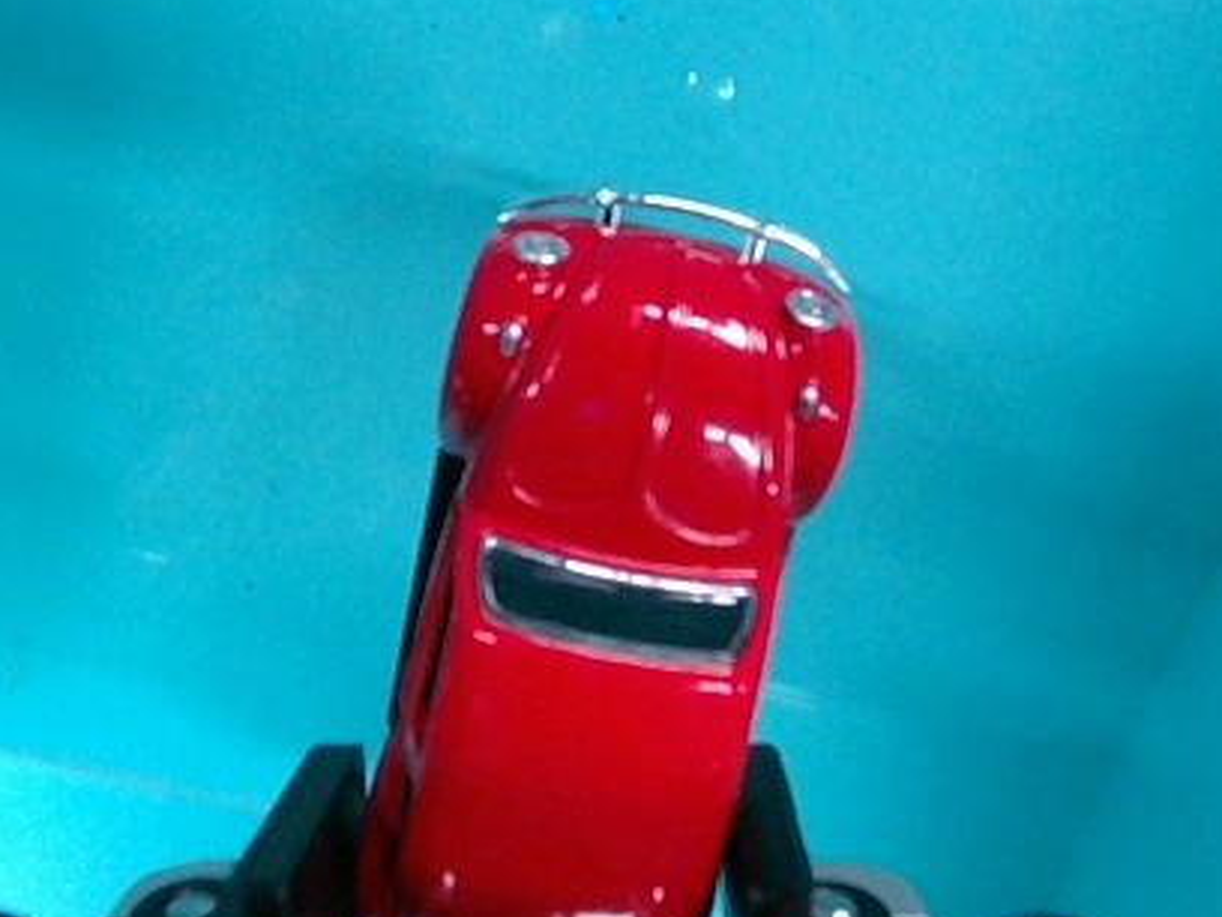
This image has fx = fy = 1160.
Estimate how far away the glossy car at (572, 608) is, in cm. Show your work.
Actual size ≈ 3.9 cm
Endpoints: (417, 577), (767, 647)
Apparent size = √((767 − 417)² + (647 − 577)²) = 357 px
Depth = focal length × actual size / apparent size = 1160 × 3.9 / 357 = 12.7 cm
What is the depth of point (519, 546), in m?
0.123
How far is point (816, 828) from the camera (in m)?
0.207
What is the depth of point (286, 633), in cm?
19.6
